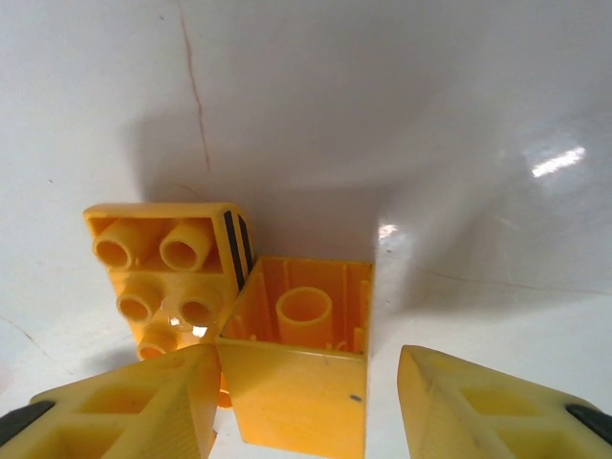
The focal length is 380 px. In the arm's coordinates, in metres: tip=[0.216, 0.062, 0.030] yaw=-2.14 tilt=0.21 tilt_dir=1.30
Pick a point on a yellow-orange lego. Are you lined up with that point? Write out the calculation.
Yellow-orange lego: pixel (292, 341)
Going straight down, the gripper lands at: (309, 363)
Error right in the image: about -0.004 m
Error up in the image: about 0.013 m
Image right, in the arm's axes = (cos(yaw), sin(yaw)) = (cos(-2.14), sin(-2.14)) = (-0.539, -0.842)
Image up, in the arm's axes = (-sin(yaw), cos(yaw)) = (0.842, -0.539)
Move = error right * image right + error up * image up = -0.004 * (-0.539, -0.842) + 0.013 * (0.842, -0.539) = (0.013, -0.004) m
Target = tip + move = (0.216, 0.062) + (0.013, -0.004) = (0.229, 0.058) m
Length of the move = sqrt(0.013^2 + (-0.004)^2) = 0.014 m
Lined up (within 0.02 m)? 0.014 < 0.02, so yes
